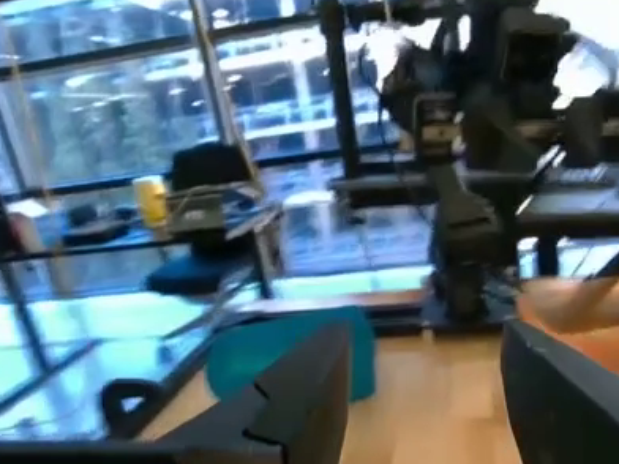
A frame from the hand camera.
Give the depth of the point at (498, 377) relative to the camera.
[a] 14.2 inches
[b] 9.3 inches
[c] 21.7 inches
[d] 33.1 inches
[c] 21.7 inches
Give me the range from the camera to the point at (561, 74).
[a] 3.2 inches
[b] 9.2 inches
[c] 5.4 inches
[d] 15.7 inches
[d] 15.7 inches
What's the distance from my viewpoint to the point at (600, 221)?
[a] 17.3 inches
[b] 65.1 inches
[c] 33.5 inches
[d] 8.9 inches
[c] 33.5 inches
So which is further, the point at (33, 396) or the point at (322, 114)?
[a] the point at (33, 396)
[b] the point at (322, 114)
[b] the point at (322, 114)
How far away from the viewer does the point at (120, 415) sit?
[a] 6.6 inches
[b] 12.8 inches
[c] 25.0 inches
[c] 25.0 inches
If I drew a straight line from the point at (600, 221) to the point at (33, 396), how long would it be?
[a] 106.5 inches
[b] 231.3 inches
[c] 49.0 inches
[a] 106.5 inches
